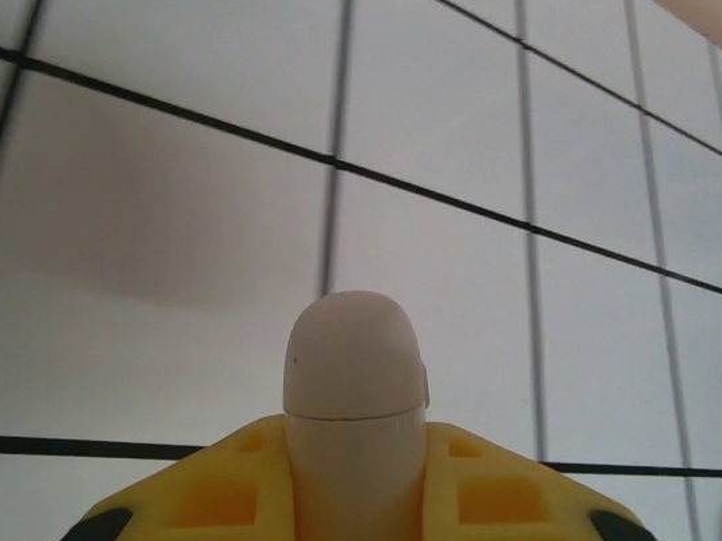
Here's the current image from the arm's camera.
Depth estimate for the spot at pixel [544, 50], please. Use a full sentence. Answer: The distance between the lens and the spot at pixel [544, 50] is 27.6 centimeters.
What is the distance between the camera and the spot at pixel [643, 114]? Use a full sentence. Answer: The spot at pixel [643, 114] has a depth from the camera of 31.5 centimeters.
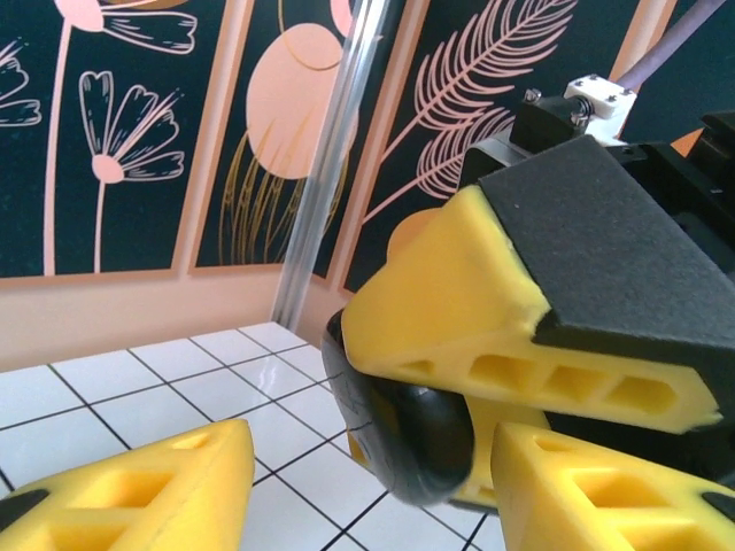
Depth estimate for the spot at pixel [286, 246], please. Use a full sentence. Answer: The distance between the lens and the spot at pixel [286, 246] is 87.2 centimeters.
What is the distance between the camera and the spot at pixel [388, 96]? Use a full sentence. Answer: The spot at pixel [388, 96] has a depth from the camera of 78.8 centimeters.
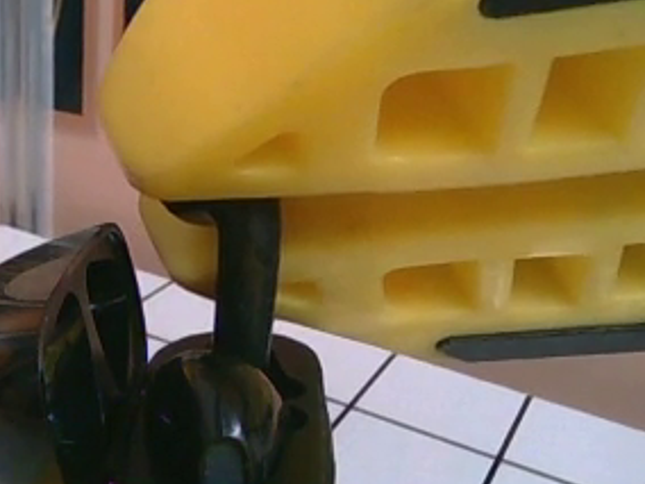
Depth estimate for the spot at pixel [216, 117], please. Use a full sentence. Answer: The distance between the lens and the spot at pixel [216, 117] is 7.8 centimeters.
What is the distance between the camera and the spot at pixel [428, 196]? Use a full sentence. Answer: The spot at pixel [428, 196] has a depth from the camera of 9.7 centimeters.
